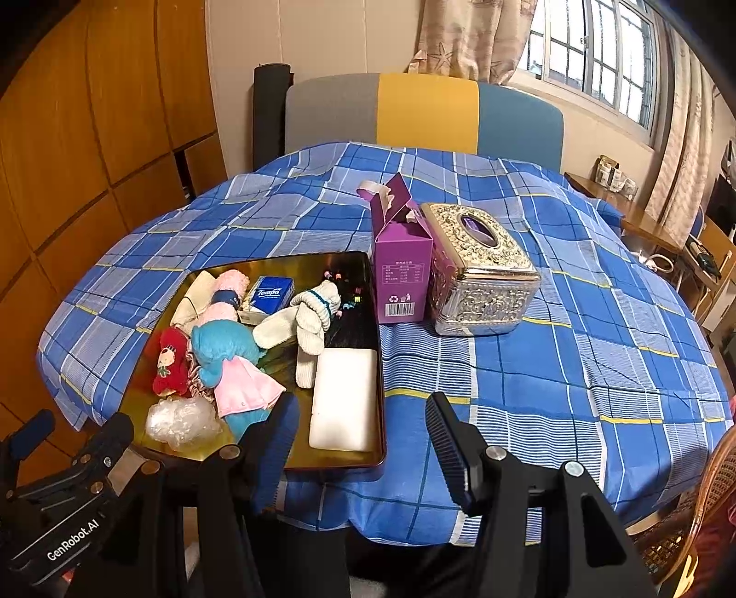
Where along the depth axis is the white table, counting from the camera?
I can't spot any white table.

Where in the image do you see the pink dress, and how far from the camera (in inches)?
(244,387), 10 inches

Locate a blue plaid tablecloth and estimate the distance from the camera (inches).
(552,368), 12 inches

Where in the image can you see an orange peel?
There isn't an orange peel in this view.

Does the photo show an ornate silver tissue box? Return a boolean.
True

